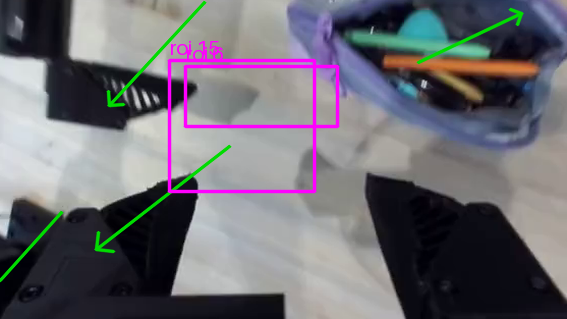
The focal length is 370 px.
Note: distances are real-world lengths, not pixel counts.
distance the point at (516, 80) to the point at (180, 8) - 13 inches
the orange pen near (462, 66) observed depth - 11 inches
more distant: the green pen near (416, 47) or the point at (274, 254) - The point at (274, 254)
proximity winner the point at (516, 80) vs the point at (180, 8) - The point at (516, 80)
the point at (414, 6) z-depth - 12 inches
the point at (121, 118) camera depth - 11 inches
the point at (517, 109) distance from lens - 12 inches
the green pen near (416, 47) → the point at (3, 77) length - 21 inches
